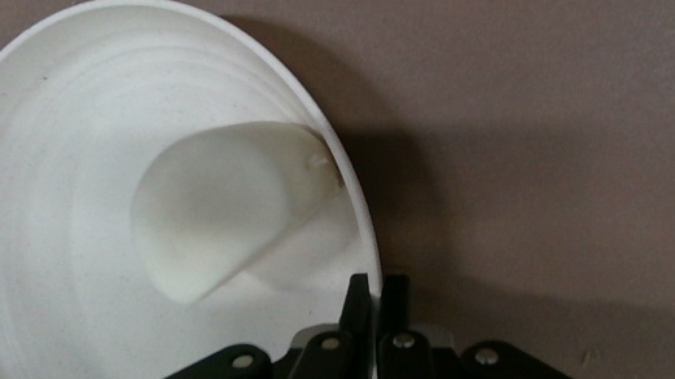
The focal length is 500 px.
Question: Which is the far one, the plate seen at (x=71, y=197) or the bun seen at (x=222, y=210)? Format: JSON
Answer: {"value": "plate"}

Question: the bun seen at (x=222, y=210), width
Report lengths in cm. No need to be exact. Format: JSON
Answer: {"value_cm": 6}

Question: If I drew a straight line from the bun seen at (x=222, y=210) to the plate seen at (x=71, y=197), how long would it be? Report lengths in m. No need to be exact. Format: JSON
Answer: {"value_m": 0.09}

